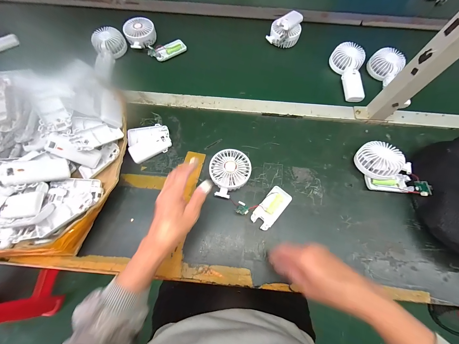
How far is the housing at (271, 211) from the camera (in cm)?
41.7
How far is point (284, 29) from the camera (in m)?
0.561
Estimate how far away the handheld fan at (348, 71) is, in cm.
54.1
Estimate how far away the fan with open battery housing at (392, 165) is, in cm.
43.5
